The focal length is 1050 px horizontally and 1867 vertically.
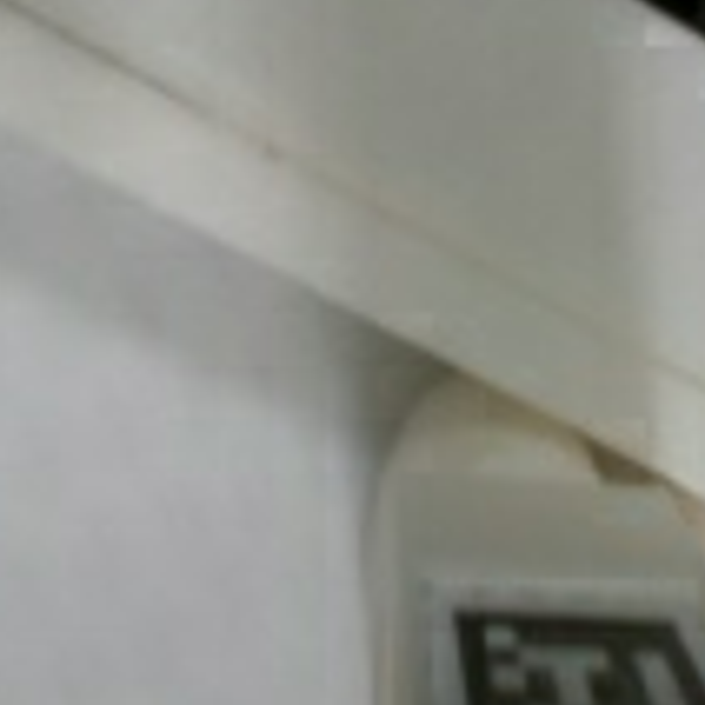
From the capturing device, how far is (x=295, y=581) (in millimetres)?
143

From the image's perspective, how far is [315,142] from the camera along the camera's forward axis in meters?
0.110

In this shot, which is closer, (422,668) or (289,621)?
(422,668)

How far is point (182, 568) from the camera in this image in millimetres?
143

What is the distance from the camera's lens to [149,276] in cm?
13.8

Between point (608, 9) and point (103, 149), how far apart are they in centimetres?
5.3

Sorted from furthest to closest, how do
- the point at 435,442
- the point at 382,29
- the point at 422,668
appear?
the point at 435,442 > the point at 382,29 > the point at 422,668

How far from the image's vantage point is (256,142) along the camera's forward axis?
0.362 ft

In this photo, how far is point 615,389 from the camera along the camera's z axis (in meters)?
0.114

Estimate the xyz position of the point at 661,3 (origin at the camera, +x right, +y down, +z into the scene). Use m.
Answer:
(0.041, -0.026, 0.136)

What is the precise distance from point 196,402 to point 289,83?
39mm

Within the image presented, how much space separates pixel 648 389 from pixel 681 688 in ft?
0.122

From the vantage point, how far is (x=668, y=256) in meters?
0.112

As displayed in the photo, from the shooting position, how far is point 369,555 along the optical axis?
0.466 ft

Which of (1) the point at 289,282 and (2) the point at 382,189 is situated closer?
(2) the point at 382,189

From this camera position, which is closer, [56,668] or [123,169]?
[123,169]

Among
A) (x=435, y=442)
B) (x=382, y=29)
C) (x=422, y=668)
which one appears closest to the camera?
(x=422, y=668)

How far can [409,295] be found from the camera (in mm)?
112

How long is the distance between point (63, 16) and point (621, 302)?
60 mm

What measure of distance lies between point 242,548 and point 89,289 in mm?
27

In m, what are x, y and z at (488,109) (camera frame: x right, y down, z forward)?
(0.014, -0.014, 0.110)

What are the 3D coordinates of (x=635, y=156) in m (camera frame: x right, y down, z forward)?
(0.030, -0.012, 0.111)
